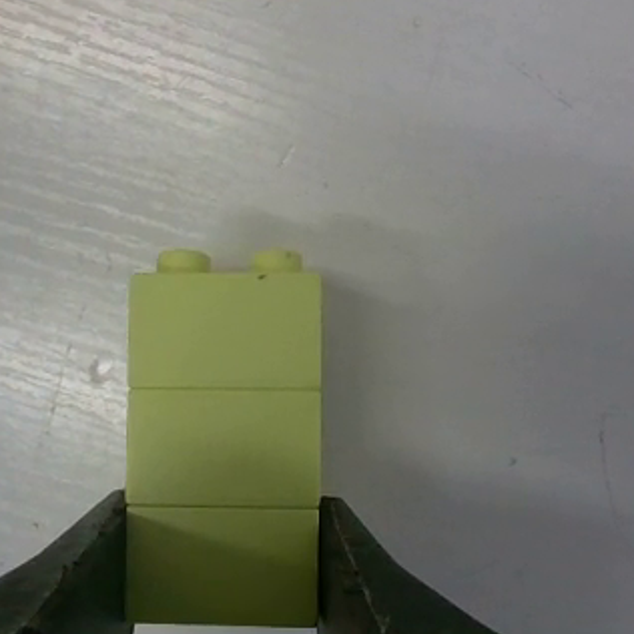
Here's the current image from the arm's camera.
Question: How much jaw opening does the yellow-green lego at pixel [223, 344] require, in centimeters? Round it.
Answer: 3 cm

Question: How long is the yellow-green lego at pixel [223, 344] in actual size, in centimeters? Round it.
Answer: 6 cm

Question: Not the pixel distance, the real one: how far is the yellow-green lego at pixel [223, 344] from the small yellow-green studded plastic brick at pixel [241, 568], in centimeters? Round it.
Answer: 4 cm

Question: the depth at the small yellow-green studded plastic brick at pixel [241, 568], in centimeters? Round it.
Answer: 13 cm

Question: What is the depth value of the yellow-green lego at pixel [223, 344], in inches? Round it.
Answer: 5 in

